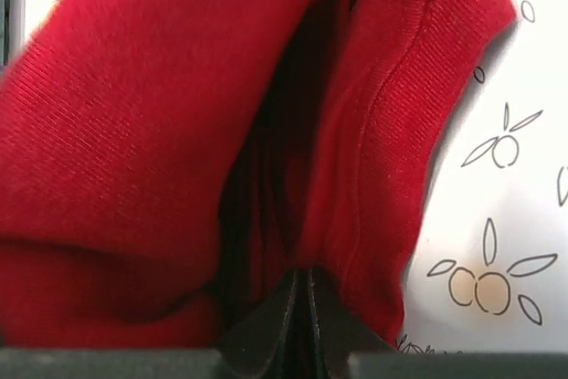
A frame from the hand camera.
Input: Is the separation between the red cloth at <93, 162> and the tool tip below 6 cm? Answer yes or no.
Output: no
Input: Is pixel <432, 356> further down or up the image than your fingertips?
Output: down
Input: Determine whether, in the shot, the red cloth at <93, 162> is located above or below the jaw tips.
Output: above
